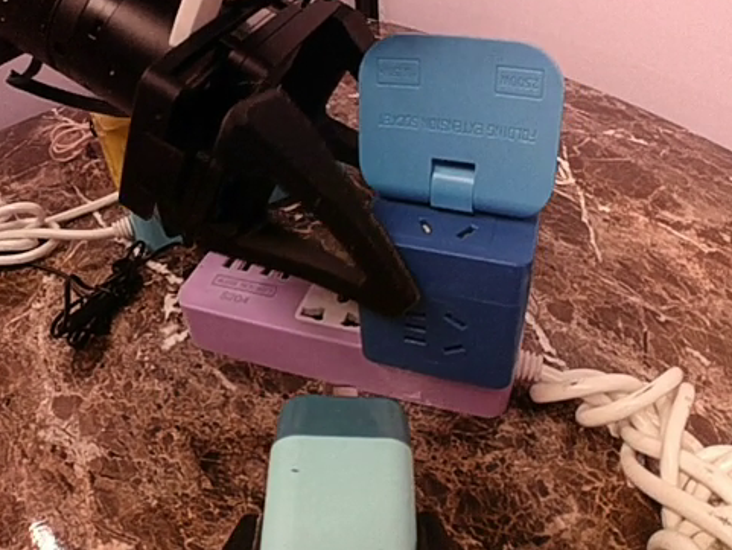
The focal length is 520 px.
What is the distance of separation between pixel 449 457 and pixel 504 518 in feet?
0.11

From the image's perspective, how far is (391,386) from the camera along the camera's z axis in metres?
0.22

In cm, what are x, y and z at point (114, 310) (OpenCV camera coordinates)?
(-14.2, 2.0, 27.2)

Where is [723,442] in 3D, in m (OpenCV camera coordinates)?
(0.167, 0.077, 0.196)

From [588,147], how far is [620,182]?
0.187ft

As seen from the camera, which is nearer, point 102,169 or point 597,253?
point 597,253

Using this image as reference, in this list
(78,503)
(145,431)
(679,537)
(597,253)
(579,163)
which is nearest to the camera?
(679,537)

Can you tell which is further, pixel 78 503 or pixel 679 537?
pixel 78 503

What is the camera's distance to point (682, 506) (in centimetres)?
14.1

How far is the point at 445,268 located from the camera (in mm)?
162

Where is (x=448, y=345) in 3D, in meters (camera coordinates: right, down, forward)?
(0.029, 0.024, 0.181)

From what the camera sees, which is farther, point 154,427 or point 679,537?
point 154,427

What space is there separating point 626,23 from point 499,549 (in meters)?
0.55

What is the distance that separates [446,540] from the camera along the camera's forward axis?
0.267 ft

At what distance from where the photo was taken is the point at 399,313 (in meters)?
0.17

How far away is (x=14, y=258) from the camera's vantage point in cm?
29.8

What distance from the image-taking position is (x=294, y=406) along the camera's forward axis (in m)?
0.10

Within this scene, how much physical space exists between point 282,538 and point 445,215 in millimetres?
117

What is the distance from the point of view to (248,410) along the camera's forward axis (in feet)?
0.73

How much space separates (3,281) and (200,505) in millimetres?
227

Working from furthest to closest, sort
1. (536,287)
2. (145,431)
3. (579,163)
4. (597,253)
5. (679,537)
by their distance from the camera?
1. (579,163)
2. (597,253)
3. (536,287)
4. (145,431)
5. (679,537)

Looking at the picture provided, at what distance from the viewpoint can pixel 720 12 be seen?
39.6cm

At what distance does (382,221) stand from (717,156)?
0.42 metres
